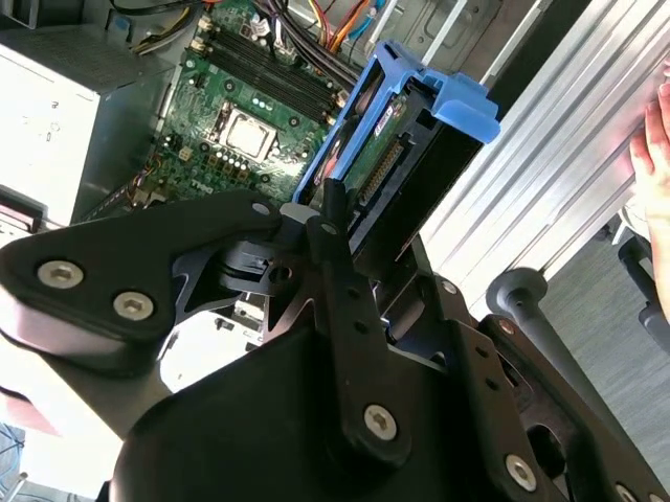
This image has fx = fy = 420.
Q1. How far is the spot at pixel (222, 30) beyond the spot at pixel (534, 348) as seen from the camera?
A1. 0.283m.

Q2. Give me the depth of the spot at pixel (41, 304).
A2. 0.062m.

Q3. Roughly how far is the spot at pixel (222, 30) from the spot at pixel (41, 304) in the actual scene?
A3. 0.405m.

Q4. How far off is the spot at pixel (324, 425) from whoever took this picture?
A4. 0.068m.

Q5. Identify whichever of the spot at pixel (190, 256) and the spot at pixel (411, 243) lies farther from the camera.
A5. The spot at pixel (411, 243).

